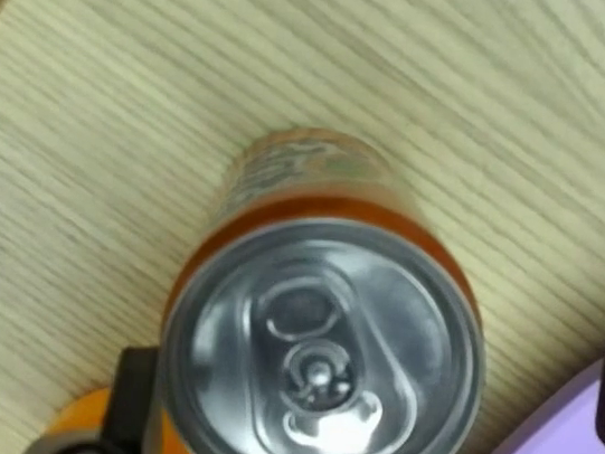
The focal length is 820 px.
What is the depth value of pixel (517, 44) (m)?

0.230 metres.

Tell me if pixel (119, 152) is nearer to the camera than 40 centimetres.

Yes.

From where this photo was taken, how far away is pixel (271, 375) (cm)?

14.1 centimetres.

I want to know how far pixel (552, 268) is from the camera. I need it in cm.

24.3 centimetres.

